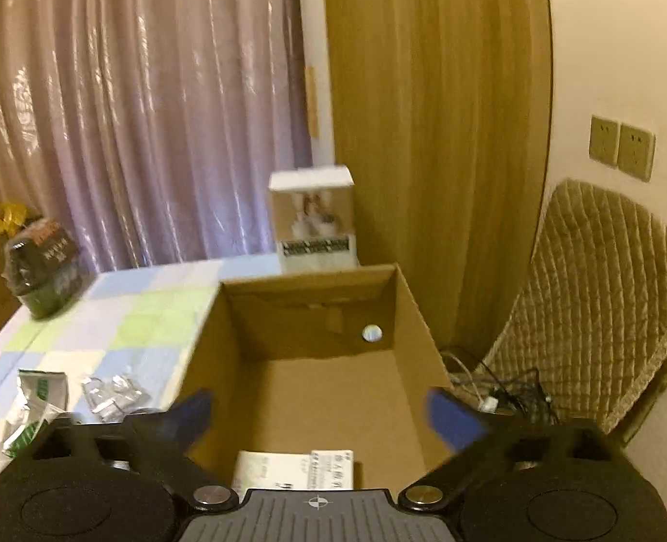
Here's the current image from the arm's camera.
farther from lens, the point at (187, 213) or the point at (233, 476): the point at (187, 213)
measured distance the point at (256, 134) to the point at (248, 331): 47.4 in
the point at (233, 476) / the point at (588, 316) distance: 25.2 in
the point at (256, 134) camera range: 56.5 in
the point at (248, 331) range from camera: 17.7 in
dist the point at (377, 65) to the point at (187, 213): 48.8 in
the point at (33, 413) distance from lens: 12.6 in
